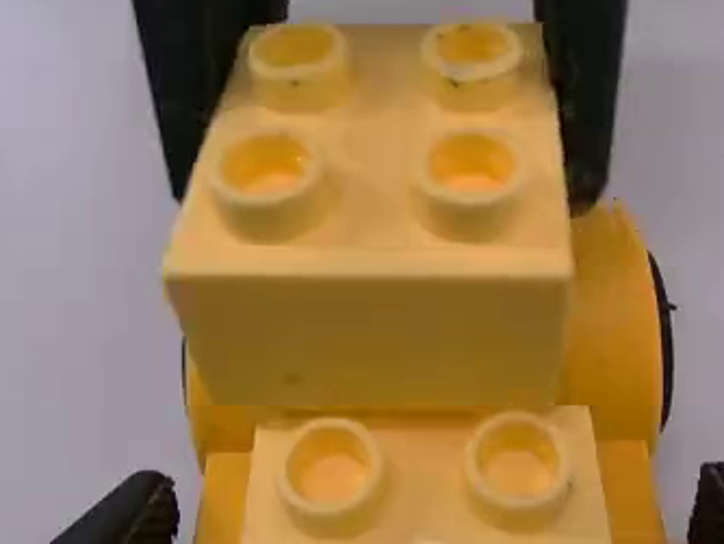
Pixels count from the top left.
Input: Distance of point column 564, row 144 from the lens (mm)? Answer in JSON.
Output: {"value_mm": 80}
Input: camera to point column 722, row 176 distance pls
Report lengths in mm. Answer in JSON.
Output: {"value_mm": 149}
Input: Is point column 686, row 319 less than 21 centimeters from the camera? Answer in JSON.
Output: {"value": true}
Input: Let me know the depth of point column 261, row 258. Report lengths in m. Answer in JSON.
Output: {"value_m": 0.067}
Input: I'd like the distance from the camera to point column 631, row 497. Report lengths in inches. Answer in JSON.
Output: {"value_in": 3.5}
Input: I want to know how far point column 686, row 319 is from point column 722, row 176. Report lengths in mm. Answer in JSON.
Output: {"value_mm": 34}
